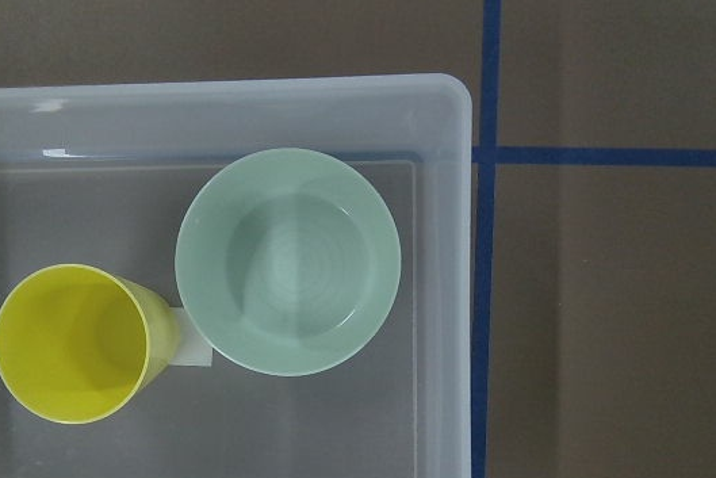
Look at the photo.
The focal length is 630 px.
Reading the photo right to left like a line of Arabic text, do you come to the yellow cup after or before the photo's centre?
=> After
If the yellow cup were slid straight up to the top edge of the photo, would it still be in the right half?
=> No
